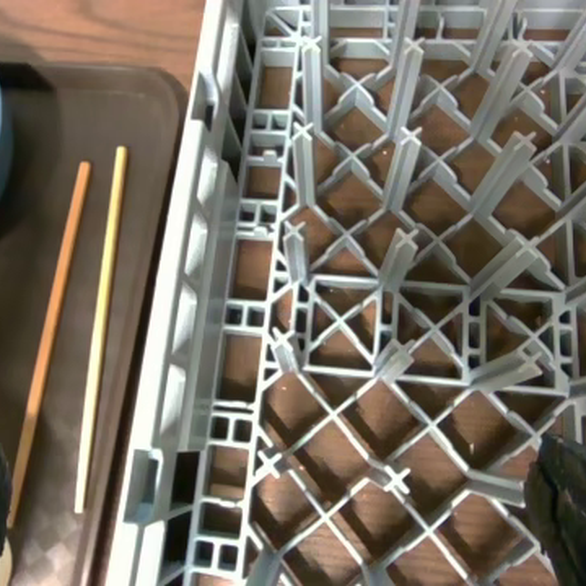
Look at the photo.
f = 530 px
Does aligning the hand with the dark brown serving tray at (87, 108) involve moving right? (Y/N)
N.
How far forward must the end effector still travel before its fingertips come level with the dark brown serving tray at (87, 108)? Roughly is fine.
About 34 centimetres.
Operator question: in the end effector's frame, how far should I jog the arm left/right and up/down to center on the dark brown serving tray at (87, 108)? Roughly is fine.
Left 13 centimetres; up 3 centimetres.
